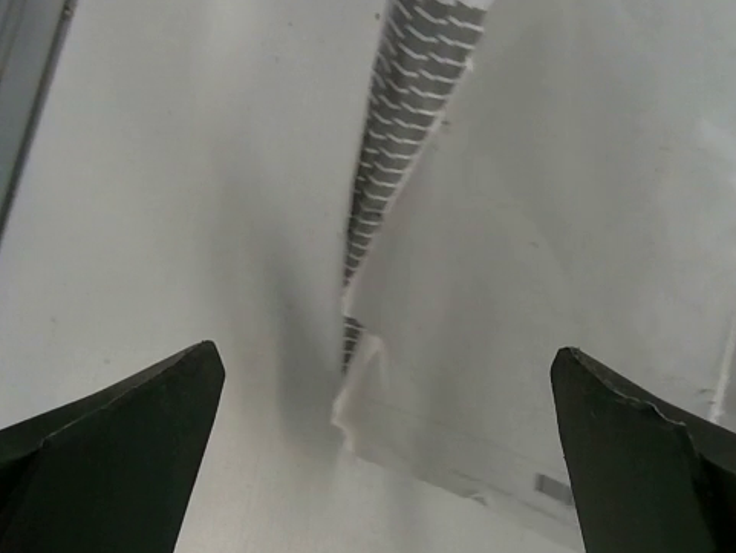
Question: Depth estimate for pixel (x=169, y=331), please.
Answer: Roughly 15.2 inches

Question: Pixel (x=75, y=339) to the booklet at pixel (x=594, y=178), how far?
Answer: Roughly 12.0 inches

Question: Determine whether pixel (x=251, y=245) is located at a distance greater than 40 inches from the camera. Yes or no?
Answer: No

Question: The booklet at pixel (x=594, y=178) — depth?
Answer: Roughly 8.3 inches

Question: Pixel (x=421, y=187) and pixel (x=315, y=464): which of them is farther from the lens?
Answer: Pixel (x=315, y=464)

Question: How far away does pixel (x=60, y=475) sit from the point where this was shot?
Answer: Roughly 3.3 inches

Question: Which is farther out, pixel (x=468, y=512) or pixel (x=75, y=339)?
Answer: Pixel (x=468, y=512)

